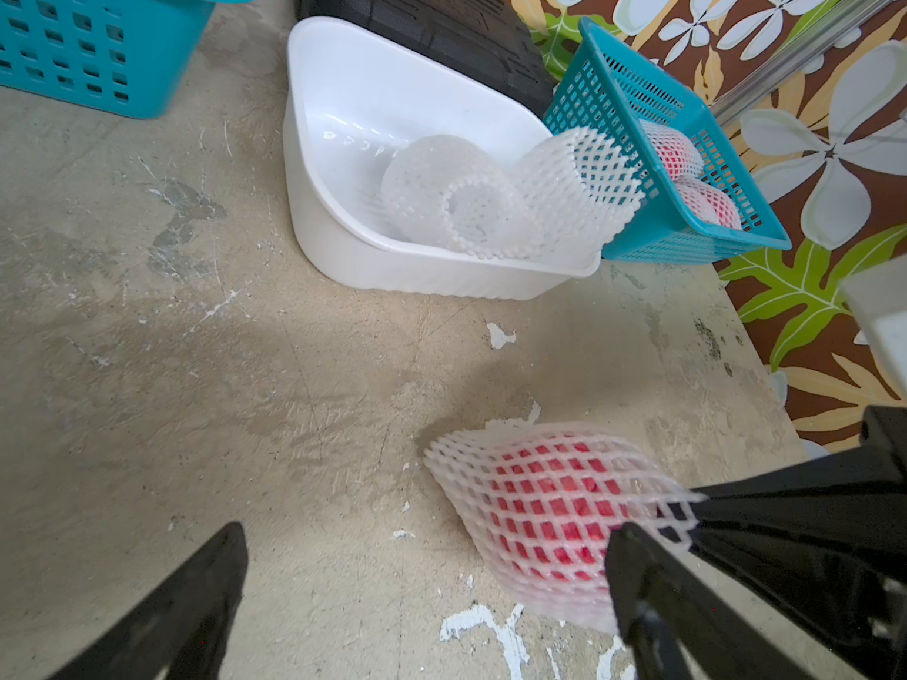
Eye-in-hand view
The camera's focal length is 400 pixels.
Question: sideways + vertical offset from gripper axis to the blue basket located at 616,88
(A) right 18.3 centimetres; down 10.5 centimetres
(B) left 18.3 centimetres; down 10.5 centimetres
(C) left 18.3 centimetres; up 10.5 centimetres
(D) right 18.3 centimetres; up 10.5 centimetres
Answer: (D) right 18.3 centimetres; up 10.5 centimetres

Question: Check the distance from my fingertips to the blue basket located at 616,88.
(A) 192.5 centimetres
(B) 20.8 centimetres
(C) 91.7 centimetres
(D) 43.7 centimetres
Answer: (D) 43.7 centimetres

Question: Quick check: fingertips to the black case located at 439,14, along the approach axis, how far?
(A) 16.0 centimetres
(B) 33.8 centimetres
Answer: (B) 33.8 centimetres

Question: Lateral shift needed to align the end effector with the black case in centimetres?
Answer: Right 0.8 centimetres.

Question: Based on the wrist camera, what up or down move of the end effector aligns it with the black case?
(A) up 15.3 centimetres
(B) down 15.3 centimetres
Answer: (A) up 15.3 centimetres

